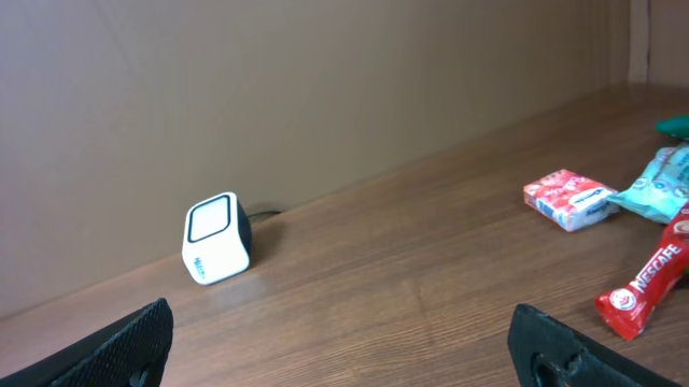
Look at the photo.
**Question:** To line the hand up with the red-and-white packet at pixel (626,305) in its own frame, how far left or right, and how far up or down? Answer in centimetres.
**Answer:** The in-plane displacement from the gripper axis to the red-and-white packet at pixel (626,305) amounts to 20.2 cm to the right and 10.4 cm down.

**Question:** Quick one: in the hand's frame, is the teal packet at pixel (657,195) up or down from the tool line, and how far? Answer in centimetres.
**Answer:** The gripper's vertical error to the teal packet at pixel (657,195), expressed in its own frame, is 5.4 cm down.

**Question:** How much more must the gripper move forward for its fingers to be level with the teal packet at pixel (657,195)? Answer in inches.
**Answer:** The teal packet at pixel (657,195) is 7.9 in ahead.

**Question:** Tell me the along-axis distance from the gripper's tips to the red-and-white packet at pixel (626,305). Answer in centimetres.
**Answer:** Estimated 12.0 cm.

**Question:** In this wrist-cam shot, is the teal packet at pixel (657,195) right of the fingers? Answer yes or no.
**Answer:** Yes.

